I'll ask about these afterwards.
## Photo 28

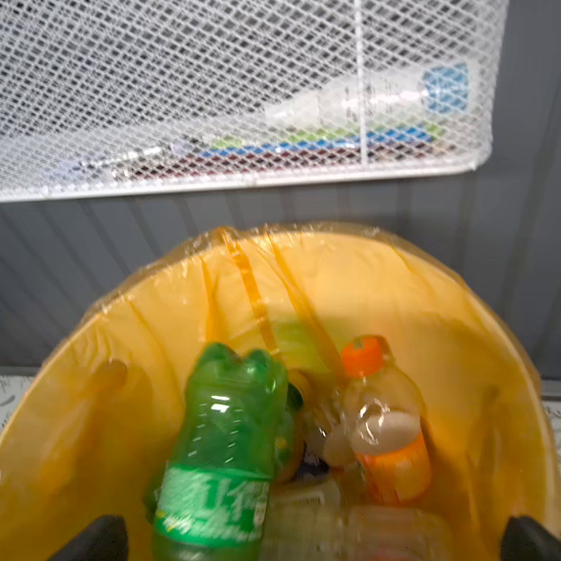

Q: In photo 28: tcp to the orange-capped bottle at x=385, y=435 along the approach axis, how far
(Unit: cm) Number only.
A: 15
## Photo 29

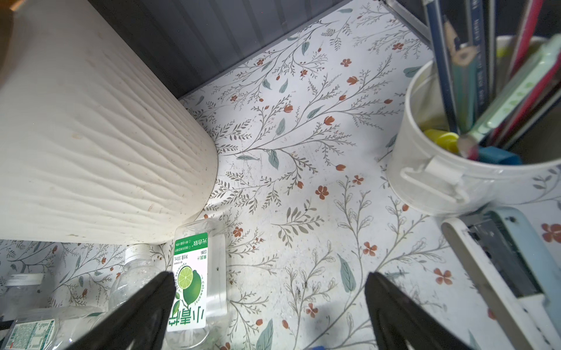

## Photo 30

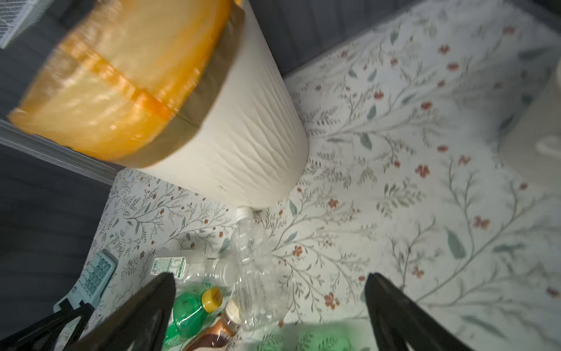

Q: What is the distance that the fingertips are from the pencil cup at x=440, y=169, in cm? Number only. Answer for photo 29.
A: 13
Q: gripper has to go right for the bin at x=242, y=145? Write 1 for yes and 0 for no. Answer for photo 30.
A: 0
